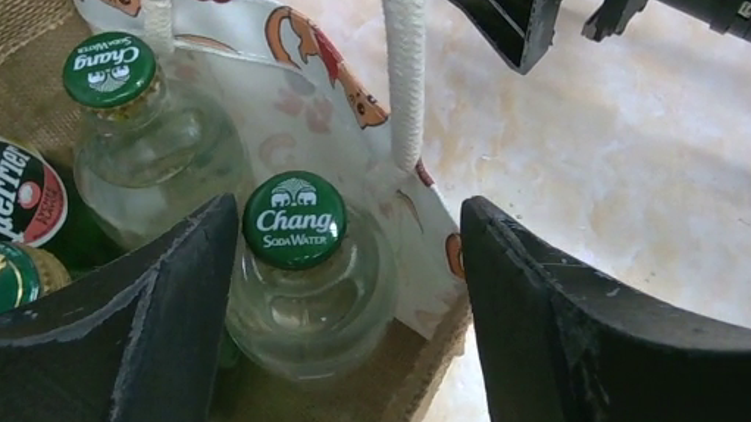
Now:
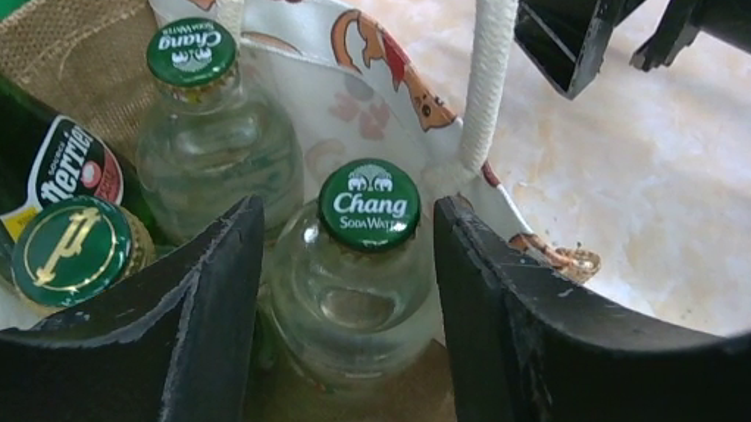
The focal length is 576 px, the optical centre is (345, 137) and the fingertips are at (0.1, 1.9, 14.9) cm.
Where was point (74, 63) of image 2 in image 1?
[6, 78]
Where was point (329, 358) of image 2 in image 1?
[283, 362]
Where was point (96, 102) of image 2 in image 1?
[38, 112]
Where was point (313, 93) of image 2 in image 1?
[256, 89]
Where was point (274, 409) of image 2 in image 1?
[245, 402]
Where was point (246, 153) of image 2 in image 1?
[190, 157]
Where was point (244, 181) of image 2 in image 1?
[192, 187]
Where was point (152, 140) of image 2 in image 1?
[87, 157]
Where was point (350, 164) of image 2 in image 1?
[277, 176]
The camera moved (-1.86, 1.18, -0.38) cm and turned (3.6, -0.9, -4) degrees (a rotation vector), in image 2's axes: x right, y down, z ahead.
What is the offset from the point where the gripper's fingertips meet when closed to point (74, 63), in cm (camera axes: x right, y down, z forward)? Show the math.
In image 1: (6, 78)
Lens distortion: small
With the camera's turn undone = (6, 78) rotated by (-3.6, 0.9, 4) degrees = (24, 92)
Shift in x = 24 − 74 = -50 px
Pixels from centre = 24 − 345 = -321 px
Depth = (focal length × move right − pixels from centre × move ahead) ÷ shift = (576 × (-1.86) − (-321) × (-0.38)) ÷ (-50) = (-1071.36 − 121.98) ÷ (-50) = -1193.34 ÷ (-50) = 23.9 cm
Right of the camera = (x − centre x) × depth ÷ focal length = (74 − 345) × 23.9 ÷ 576 = -11.2 cm
Down from the camera = (y − centre y) × depth ÷ focal length = (63 − 137) × 23.9 ÷ 576 = -3.1 cm
Offset = (right, down, depth) − fingertips = (-11.2, -3.1, 23.9) − (0.1, 1.9, 14.9) = (-11.3, -5.0, 9.0) cm
Is that point where the fingertips would close? no
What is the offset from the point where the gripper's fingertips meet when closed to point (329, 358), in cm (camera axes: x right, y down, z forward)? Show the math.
In image 1: (283, 362)
Lens distortion: small
With the camera's turn undone = (283, 362) rotated by (-3.6, 0.9, 4) degrees = (273, 400)
Shift in x = 273 − 329 = -56 px
Pixels from centre = 273 − 345 = -72 px
Depth = (focal length × move right − pixels from centre × move ahead) ÷ shift = (576 × (-1.86) − (-72) × (-0.38)) ÷ (-56) = (-1071.36 − 27.36) ÷ (-56) = -1098.72 ÷ (-56) = 19.6 cm
Right of the camera = (x − centre x) × depth ÷ focal length = (329 − 345) × 19.6 ÷ 576 = -0.5 cm
Down from the camera = (y − centre y) × depth ÷ focal length = (358 − 137) × 19.6 ÷ 576 = 7.5 cm
Offset = (right, down, depth) − fingertips = (-0.5, 7.5, 19.6) − (0.1, 1.9, 14.9) = (-0.6, 5.6, 4.7) cm
Is that point where the fingertips would close? no
